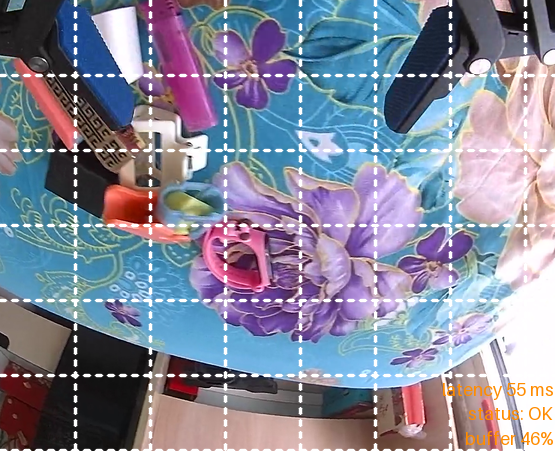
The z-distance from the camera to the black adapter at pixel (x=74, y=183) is sixteen centimetres.
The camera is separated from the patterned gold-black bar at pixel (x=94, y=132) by twelve centimetres.
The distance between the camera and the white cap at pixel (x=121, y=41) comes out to eleven centimetres.
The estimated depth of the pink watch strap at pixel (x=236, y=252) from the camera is twenty-three centimetres.
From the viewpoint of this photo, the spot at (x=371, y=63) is fourteen centimetres away.
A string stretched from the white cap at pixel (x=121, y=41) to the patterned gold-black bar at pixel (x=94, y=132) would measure five centimetres.
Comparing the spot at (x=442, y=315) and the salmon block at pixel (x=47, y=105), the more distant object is the spot at (x=442, y=315).
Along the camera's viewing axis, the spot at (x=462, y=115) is fifteen centimetres out.
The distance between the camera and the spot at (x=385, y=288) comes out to twenty-five centimetres.
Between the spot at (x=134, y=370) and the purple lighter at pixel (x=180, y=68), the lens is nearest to the purple lighter at pixel (x=180, y=68).
